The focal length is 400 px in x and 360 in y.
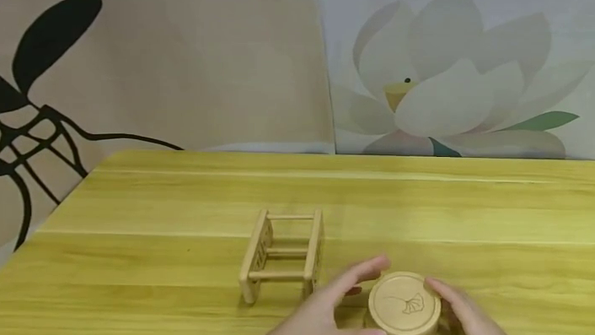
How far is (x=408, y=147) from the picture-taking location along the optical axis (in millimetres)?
704

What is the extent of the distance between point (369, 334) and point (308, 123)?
0.388 metres

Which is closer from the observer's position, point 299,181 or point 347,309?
point 347,309

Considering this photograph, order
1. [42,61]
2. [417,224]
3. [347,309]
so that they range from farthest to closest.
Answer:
[42,61]
[417,224]
[347,309]

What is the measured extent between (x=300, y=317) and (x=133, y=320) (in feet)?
0.692

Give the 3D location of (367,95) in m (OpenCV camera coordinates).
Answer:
(0.108, -0.125, 0.622)

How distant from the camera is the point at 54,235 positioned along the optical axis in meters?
0.651

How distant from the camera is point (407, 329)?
0.415 metres

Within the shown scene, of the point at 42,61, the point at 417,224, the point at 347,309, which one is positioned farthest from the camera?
the point at 42,61

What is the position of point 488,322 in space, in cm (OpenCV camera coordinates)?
(19.0, 17.3, 39.9)

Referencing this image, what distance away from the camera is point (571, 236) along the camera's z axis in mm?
524

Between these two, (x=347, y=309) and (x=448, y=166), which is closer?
(x=347, y=309)

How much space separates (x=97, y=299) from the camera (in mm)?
563

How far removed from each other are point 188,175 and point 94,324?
260 mm

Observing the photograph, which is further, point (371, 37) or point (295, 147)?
point (295, 147)

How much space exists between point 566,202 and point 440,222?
0.665 ft

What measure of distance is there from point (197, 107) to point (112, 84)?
0.404 ft

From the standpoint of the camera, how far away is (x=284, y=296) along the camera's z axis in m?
0.528

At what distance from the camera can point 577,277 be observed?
476 millimetres

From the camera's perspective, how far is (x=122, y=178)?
2.413ft

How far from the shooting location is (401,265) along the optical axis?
0.536 metres

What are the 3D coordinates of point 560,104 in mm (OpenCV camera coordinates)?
(422, -107, 575)

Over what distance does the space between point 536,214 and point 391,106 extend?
0.289m
